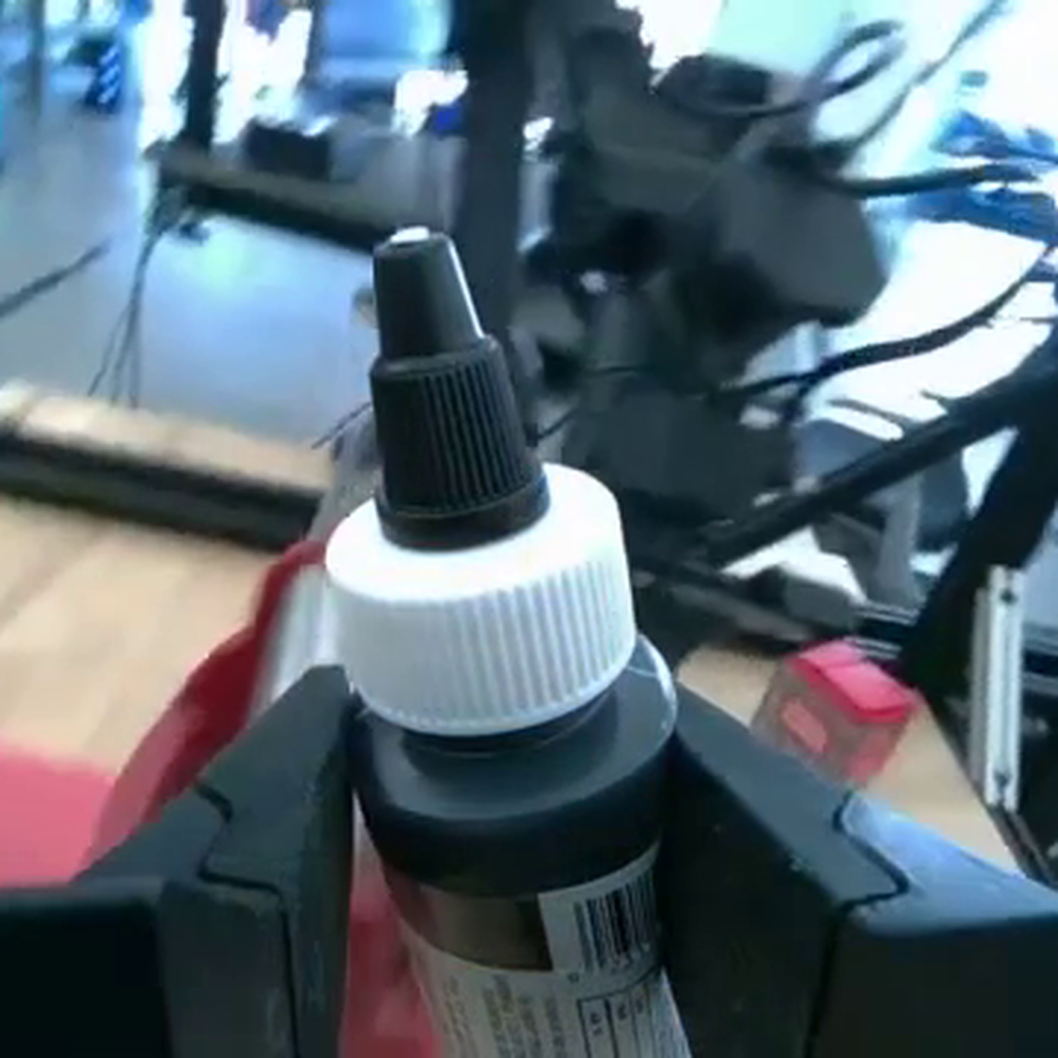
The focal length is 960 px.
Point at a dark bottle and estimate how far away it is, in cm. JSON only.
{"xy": [509, 680], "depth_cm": 8.0}
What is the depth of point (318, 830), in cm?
6.8
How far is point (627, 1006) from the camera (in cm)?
8.9
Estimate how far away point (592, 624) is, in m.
0.082
